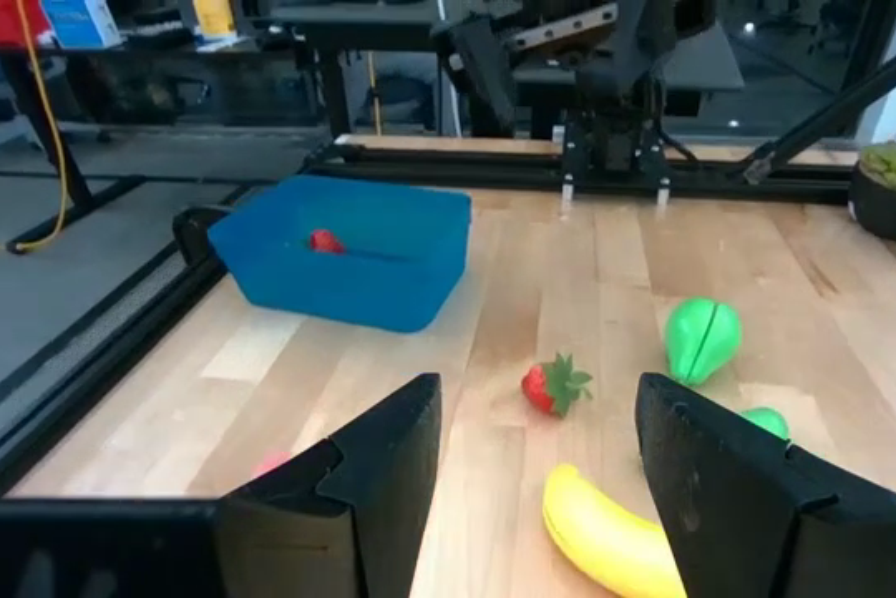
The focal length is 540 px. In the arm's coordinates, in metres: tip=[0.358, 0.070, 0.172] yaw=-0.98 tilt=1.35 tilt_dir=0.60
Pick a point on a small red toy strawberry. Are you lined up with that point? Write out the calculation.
Small red toy strawberry: at (553, 382)
Where the gripper would land, going straight down: below the picture
Error right in the picture ~ 0.023 m
Error up in the picture ~ 0.172 m
Picture right, in the arm's axes = (cos(yaw), sin(yaw)) = (cos(-0.98), sin(-0.98)) = (0.557, -0.830)
Picture up, in the arm's axes = (-sin(yaw), cos(yaw)) = (0.830, 0.557)
Move = error right * picture right + error up * picture up = 0.023 * (0.557, -0.830) + 0.172 * (0.830, 0.557) = (0.156, 0.077) m
New position = tip + move = (0.358, 0.070) + (0.156, 0.077) = (0.514, 0.147) m
Distance to move = sqrt(0.156**2 + 0.077**2) = 0.174 m
Lined up (within 0.02 m)? 0.174 >= 0.02, so no
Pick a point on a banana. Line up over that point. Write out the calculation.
Banana: at (613, 542)
Where the gripper would land, going straight down: below the picture
Error right in the picture ~ 0.042 m
Error up in the picture ~ 0.066 m
Picture right, in the arm's axes = (cos(yaw), sin(yaw)) = (cos(-0.98), sin(-0.98)) = (0.557, -0.830)
Picture up, in the arm's axes = (-sin(yaw), cos(yaw)) = (0.830, 0.557)
Move = error right * picture right + error up * picture up = 0.042 * (0.557, -0.830) + 0.066 * (0.830, 0.557) = (0.078, 0.002) m
New position = tip + move = (0.358, 0.070) + (0.078, 0.002) = (0.436, 0.072) m
Distance to move = sqrt(0.078**2 + 0.002**2) = 0.078 m
Lined up before moving (within 0.02 m)? 0.078 >= 0.02, so no
